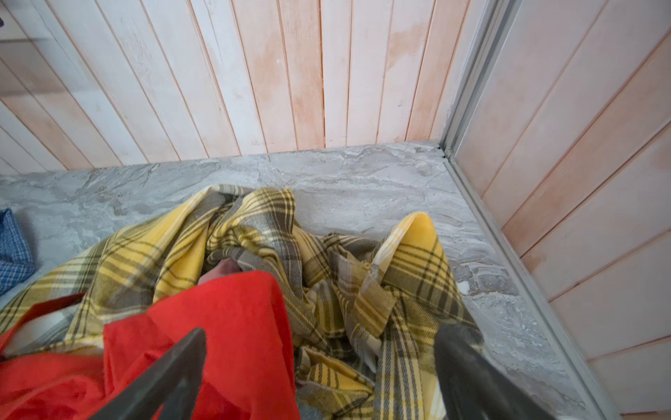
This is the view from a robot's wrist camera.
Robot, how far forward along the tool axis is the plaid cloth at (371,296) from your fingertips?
8.8 cm

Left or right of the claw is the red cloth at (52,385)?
left

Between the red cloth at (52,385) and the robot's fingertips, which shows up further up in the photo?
the robot's fingertips

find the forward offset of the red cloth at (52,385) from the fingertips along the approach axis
2.4 cm

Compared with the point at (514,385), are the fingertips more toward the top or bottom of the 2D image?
top

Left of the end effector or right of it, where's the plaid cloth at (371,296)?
right

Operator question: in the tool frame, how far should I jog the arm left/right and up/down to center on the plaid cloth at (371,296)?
4.8 cm right and 7.2 cm down

